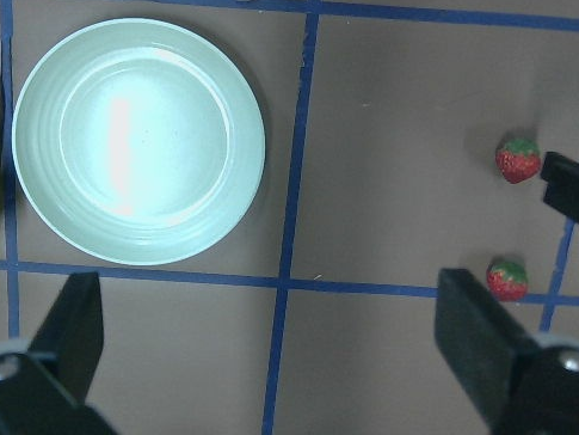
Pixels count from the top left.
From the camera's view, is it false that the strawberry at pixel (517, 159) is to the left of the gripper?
Yes.
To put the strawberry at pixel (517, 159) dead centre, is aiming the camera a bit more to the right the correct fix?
Yes.
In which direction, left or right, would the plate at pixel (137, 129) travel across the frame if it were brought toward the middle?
Right.
